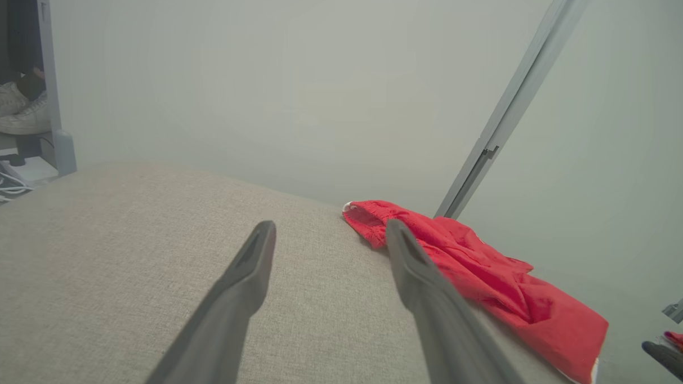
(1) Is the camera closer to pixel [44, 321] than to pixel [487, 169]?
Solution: yep
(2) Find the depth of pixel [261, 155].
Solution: The camera's distance to pixel [261, 155] comes out to 669 millimeters.
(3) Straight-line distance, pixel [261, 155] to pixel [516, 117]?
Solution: The distance separating pixel [261, 155] and pixel [516, 117] is roughly 611 millimeters.
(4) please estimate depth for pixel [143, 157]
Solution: Judging by eye, pixel [143, 157] is 655 millimeters from the camera.
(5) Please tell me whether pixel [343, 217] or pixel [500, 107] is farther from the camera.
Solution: From the camera's viewpoint, the farther of pixel [343, 217] and pixel [500, 107] is pixel [500, 107].
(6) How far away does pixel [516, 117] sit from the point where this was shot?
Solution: The z-distance from the camera to pixel [516, 117] is 657 millimeters.
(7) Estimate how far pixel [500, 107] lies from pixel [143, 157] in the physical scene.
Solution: Pixel [143, 157] and pixel [500, 107] sit about 851 millimeters from each other.
